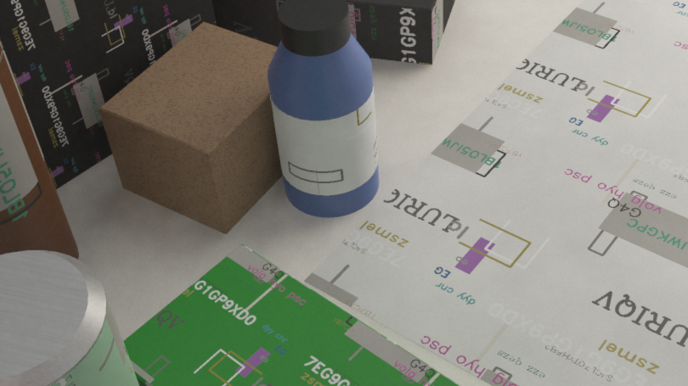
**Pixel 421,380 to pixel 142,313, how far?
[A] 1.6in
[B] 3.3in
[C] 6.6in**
C

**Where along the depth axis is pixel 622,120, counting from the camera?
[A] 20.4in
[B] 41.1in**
A

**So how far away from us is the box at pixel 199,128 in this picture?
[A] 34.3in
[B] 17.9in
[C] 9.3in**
B

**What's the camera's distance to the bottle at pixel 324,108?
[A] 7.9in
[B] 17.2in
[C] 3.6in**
B

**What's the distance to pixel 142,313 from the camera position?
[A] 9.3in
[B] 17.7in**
B

